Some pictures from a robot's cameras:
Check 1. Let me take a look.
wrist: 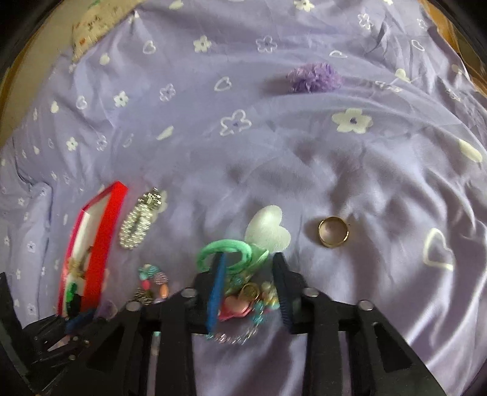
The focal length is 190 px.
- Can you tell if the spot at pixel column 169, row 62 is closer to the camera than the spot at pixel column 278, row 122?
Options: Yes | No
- No
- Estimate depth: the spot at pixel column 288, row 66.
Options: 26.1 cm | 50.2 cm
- 26.1 cm
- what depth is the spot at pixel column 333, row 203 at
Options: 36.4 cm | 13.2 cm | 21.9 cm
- 13.2 cm
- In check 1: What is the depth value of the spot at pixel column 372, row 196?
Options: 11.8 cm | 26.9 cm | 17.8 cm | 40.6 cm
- 11.8 cm
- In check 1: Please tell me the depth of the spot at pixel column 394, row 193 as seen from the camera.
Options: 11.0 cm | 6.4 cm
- 11.0 cm
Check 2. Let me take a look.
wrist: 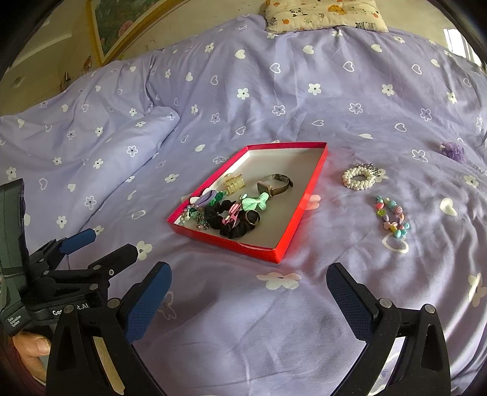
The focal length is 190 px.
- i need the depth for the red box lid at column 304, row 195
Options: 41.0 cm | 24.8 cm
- 24.8 cm
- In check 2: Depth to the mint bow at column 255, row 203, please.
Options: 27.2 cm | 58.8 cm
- 27.2 cm
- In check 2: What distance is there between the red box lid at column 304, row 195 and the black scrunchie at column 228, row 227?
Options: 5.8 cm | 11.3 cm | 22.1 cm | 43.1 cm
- 11.3 cm
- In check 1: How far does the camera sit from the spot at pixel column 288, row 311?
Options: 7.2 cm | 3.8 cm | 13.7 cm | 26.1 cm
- 7.2 cm
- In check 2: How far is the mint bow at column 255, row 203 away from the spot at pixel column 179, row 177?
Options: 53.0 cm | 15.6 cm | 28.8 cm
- 28.8 cm
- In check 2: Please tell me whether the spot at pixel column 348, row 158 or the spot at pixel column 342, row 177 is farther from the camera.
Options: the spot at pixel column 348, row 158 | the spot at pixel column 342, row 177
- the spot at pixel column 348, row 158
